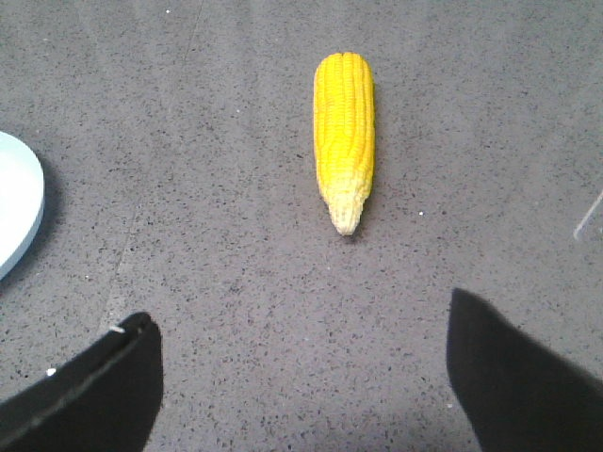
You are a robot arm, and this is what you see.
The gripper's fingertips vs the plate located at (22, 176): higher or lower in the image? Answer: Lower
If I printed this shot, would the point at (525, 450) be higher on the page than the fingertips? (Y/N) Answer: N
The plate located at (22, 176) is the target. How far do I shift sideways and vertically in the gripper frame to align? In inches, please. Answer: Left: 8.8 inches / down: 1.2 inches
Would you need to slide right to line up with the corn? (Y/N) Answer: Y
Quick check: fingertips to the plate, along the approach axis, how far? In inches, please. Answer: ~10.1 inches
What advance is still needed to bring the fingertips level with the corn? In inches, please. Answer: ~10.6 inches
